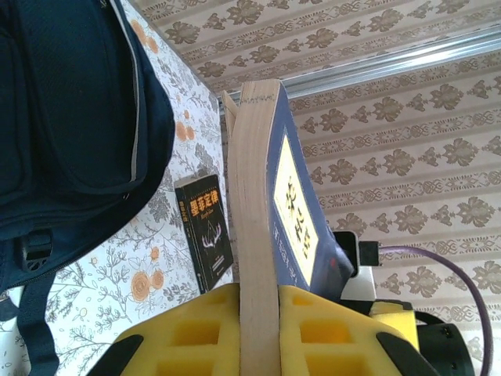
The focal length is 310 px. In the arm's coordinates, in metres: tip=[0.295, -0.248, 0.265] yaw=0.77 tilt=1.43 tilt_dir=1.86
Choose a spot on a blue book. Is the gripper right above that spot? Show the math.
Blue book: pixel (293, 211)
Going straight down, the gripper lands: left of the picture
Error right in the picture ~ 0.021 m
Error up in the picture ~ 0.041 m
Picture right, in the arm's axes = (cos(yaw), sin(yaw)) = (cos(0.77), sin(0.77)) = (0.718, 0.696)
Picture up, in the arm's axes = (-sin(yaw), cos(yaw)) = (-0.696, 0.718)
Move = error right * picture right + error up * picture up = 0.021 * (0.718, 0.696) + 0.041 * (-0.696, 0.718) = (-0.013, 0.044) m
Goal = tip + move = (0.295, -0.248) + (-0.013, 0.044) = (0.282, -0.204) m
Distance to move = sqrt((-0.013)**2 + 0.044**2) = 0.046 m
Lined up (within 0.02 m)? 0.046 >= 0.02, so no
